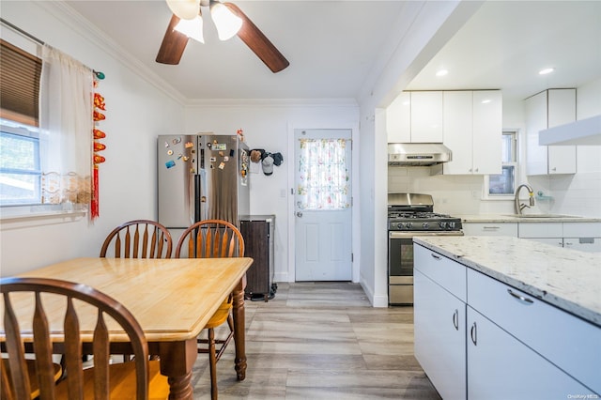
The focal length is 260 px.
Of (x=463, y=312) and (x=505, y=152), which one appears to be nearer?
(x=463, y=312)

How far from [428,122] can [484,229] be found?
1358mm

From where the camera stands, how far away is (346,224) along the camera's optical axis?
357cm

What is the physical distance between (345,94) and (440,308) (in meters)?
2.72

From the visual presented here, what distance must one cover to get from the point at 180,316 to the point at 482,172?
3481 millimetres

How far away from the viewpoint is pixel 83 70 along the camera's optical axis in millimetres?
1818

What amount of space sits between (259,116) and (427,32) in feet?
7.75

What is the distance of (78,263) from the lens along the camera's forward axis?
1602mm

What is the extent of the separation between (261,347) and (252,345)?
9cm

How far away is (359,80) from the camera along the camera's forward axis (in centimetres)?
287

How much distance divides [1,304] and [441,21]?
2.44m

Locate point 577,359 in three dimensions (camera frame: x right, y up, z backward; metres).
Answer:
(0.72, -0.41, -0.67)

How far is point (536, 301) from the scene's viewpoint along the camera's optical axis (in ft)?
2.62

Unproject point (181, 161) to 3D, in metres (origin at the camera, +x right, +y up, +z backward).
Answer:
(-1.29, 0.41, -2.81)

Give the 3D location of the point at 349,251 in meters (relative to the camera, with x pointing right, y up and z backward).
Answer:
(0.68, -0.70, -3.56)

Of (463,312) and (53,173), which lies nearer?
(463,312)

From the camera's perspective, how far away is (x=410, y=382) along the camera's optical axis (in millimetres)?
1651

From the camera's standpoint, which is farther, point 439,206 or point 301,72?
point 439,206

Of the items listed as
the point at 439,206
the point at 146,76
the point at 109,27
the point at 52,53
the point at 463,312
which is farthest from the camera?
the point at 439,206

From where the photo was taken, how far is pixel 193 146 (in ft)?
9.21

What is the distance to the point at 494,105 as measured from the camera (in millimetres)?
3070

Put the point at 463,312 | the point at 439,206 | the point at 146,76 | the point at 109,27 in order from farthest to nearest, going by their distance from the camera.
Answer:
the point at 439,206 → the point at 146,76 → the point at 109,27 → the point at 463,312

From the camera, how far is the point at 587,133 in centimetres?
82
